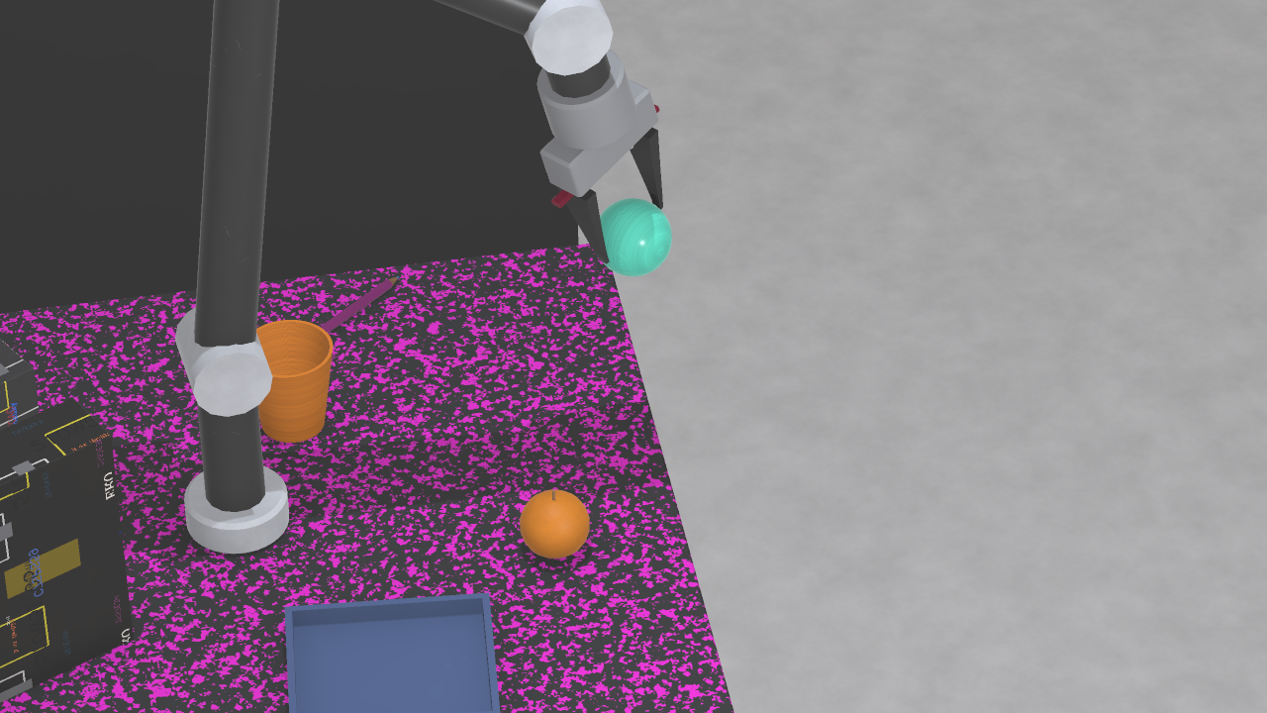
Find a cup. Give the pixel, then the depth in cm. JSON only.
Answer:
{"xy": [295, 379], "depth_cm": 408.6}

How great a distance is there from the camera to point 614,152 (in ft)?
12.770

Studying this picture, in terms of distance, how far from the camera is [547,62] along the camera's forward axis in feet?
12.379

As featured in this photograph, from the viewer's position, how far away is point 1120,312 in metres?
5.401

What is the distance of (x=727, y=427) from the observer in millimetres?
5253

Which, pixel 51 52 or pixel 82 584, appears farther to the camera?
pixel 51 52

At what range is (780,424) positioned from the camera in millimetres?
5256

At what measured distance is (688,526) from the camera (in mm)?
5126

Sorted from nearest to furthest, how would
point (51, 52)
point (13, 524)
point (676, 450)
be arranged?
point (13, 524), point (51, 52), point (676, 450)

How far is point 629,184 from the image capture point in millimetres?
5599

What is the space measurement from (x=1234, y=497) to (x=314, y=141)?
120.8cm

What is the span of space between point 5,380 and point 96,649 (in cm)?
23.7

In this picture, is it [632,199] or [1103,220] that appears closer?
[632,199]

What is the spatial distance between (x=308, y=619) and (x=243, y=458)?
15.0 centimetres

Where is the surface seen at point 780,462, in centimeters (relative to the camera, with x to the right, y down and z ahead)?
(16.3, 11.8, 520.5)

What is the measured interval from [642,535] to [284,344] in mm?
372

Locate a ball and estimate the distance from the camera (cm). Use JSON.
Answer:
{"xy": [635, 237], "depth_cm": 396.0}

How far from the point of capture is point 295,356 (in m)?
4.160

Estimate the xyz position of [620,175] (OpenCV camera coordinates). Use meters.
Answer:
(-0.016, -0.216, 5.613)
